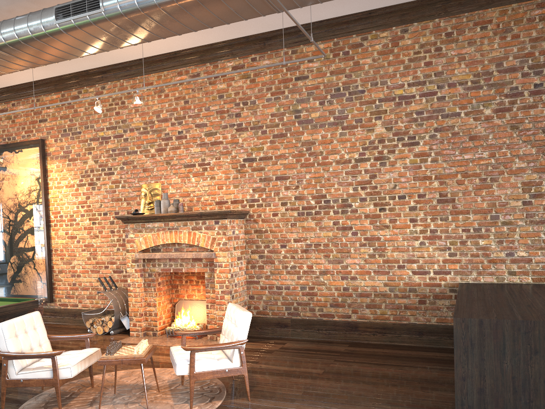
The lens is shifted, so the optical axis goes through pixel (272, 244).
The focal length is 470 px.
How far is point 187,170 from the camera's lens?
24.6ft

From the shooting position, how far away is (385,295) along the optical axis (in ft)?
21.0

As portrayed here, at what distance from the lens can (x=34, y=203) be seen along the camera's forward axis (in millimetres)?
8755

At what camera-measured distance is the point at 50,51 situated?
17.2ft

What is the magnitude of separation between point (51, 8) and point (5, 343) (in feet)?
10.8

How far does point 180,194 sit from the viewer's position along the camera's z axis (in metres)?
7.57

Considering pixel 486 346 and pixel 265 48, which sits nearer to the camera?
pixel 486 346

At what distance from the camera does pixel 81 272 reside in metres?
8.45

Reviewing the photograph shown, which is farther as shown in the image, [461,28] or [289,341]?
[289,341]

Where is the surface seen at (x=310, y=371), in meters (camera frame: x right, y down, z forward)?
(0.43, 1.43, 5.33)

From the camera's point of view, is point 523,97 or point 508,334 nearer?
point 508,334

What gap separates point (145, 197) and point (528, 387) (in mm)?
6071

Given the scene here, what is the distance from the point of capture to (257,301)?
281 inches

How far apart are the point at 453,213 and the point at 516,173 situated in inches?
33.6

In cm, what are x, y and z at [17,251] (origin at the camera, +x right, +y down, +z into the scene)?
(-486, 12, 899)

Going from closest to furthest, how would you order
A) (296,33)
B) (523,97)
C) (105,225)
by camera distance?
(523,97) < (296,33) < (105,225)

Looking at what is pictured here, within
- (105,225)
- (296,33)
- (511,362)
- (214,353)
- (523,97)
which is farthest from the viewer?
(105,225)

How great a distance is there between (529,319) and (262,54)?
514 centimetres

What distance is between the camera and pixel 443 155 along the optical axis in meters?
6.03

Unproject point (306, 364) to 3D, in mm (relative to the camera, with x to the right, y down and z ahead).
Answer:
(401, 1420, 5602)

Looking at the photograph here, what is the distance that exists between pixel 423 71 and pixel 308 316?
3.64m

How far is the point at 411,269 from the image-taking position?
20.5ft

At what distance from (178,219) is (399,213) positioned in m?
3.15
